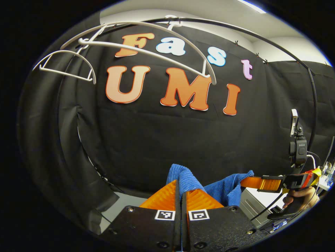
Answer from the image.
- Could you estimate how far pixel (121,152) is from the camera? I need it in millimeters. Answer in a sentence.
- In camera coordinates, pixel (121,152) has a depth of 792 millimeters.
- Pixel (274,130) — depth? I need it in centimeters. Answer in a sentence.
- Pixel (274,130) lies at roughly 81.1 centimeters from the camera.
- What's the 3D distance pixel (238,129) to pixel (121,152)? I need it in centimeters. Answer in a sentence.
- Going straight from pixel (238,129) to pixel (121,152) covers 98.5 centimeters.
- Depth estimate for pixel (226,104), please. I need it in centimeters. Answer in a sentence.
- The distance from the camera to pixel (226,104) is 77.6 centimeters.
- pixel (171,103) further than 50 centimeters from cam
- Yes.
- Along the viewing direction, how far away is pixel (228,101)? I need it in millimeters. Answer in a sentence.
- The camera is separated from pixel (228,101) by 776 millimeters.
